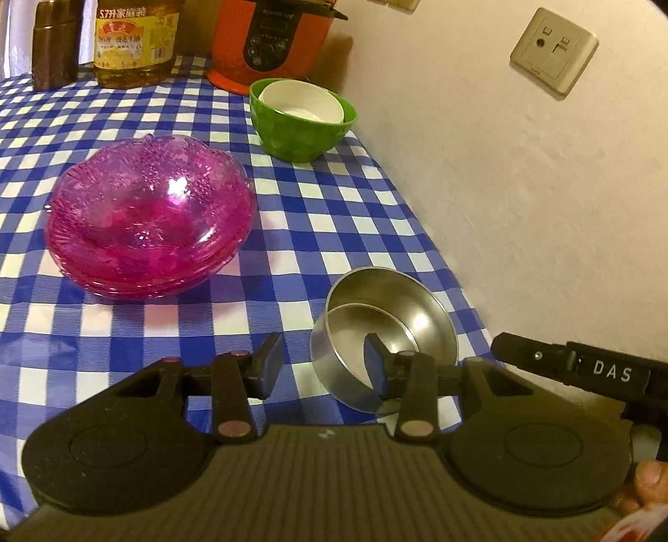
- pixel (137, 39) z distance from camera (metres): 0.341
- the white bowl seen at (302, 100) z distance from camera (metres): 0.414
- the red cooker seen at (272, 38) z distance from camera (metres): 0.404
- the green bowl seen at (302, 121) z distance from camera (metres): 0.327
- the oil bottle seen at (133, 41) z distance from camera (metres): 0.340
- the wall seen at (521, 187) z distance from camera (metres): 0.277
